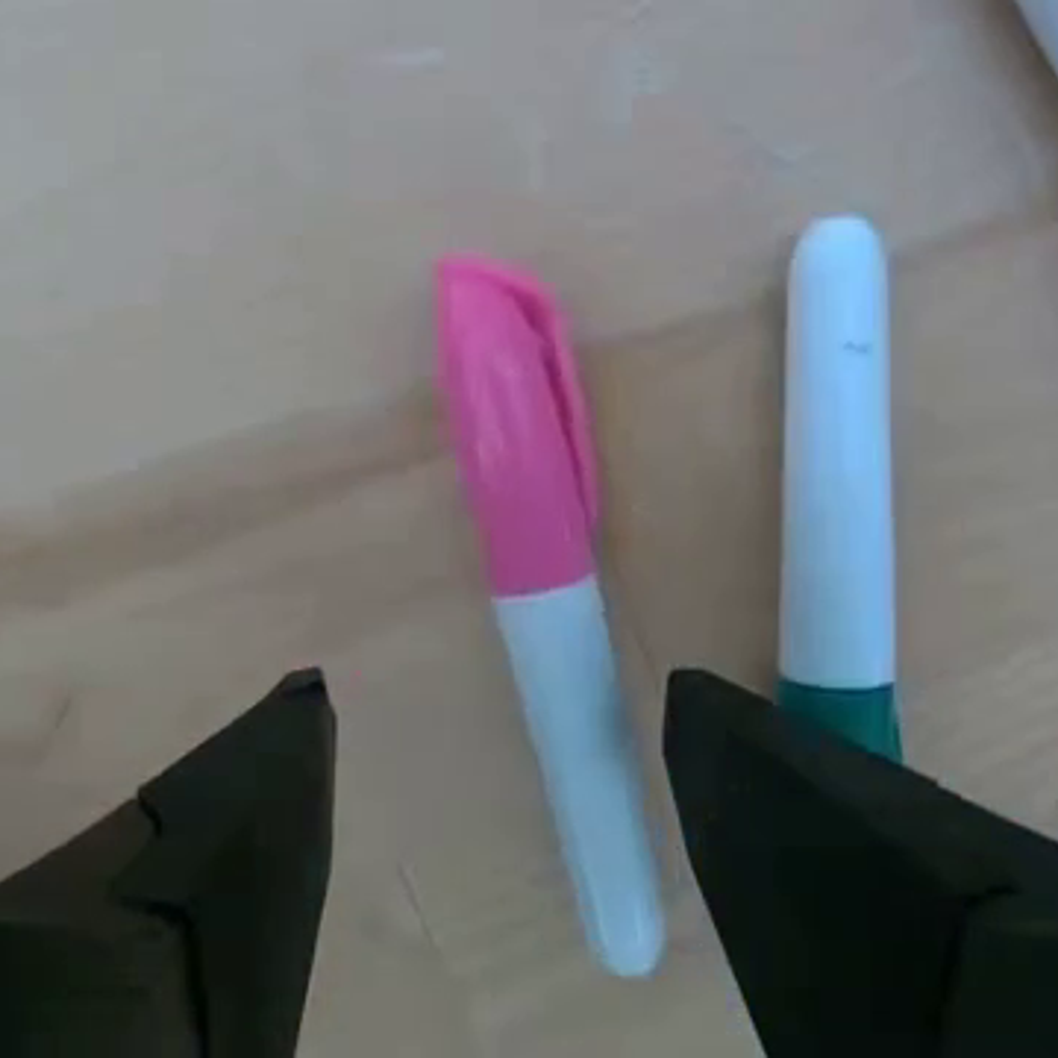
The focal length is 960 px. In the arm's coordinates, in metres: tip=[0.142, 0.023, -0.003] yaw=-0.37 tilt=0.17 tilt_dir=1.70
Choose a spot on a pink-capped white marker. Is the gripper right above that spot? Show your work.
Pink-capped white marker: at (542, 662)
Where the gripper would land: (492, 655)
Offset right in the image ≈ 0.006 m
Offset up in the image ≈ 0.002 m
Image right, in the arm's axes = (cos(yaw), sin(yaw)) = (cos(-0.37), sin(-0.37)) = (0.932, -0.362)
Image up, in the arm's axes = (-sin(yaw), cos(yaw)) = (0.362, 0.932)
Move = offset right * image right + offset up * image up = 0.006 * (0.932, -0.362) + 0.002 * (0.362, 0.932) = (0.006, 0.000) m
New position = tip + move = (0.142, 0.023) + (0.006, 0.000) = (0.148, 0.023) m
Distance to move = sqrt(0.006^2 + 0.000^2) = 0.006 m
Lined up (within 0.02 m)? 0.006 < 0.02, so yes
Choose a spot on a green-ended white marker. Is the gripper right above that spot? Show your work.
Green-ended white marker: at (839, 468)
Where the gripper would land: (492, 655)
Offset right in the image ≈ 0.040 m
Offset up in the image ≈ 0.027 m
Image right, in the arm's axes = (cos(yaw), sin(yaw)) = (cos(-0.37), sin(-0.37)) = (0.932, -0.362)
Image up, in the arm's axes = (-sin(yaw), cos(yaw)) = (0.362, 0.932)
Move = offset right * image right + offset up * image up = 0.040 * (0.932, -0.362) + 0.027 * (0.362, 0.932) = (0.047, 0.011) m
New position = tip + move = (0.142, 0.023) + (0.047, 0.011) = (0.189, 0.034) m
Distance to move = sqrt(0.047^2 + 0.011^2) = 0.048 m
Lined up (within 0.02 m)? 0.048 >= 0.02, so no
